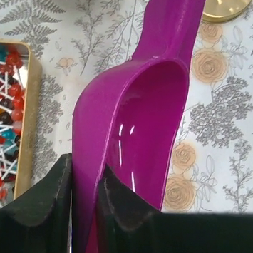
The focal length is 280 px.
**what depth is the spot at pixel x=211, y=15 at
1: 12.8 inches
2: 21.1 inches**
1

**what depth is the purple scoop at x=138, y=126 at
1: 9.3 inches
2: 6.4 inches**
2

**what depth is the gold tin at x=32, y=119 at
1: 11.4 inches
2: 1.8 inches
3: 6.1 inches
4: 3.3 inches**
1

**what depth is the spot at pixel x=53, y=155 at
1: 47.3 inches
2: 12.0 inches
3: 6.1 inches
4: 23.9 inches**
2

**what depth is the spot at pixel x=241, y=82 at
1: 26.0 inches
2: 13.0 inches
3: 51.7 inches**
2

**what depth is the spot at pixel x=92, y=62 at
1: 12.6 inches
2: 7.6 inches**
1

**What is the distance between the camera and the spot at pixel x=219, y=149?
1: 8.4 inches
2: 12.7 inches**
2

**Report the depth value at the spot at pixel x=236, y=202.
1: 3.5 inches
2: 1.8 inches
3: 12.5 inches
4: 6.6 inches**
3

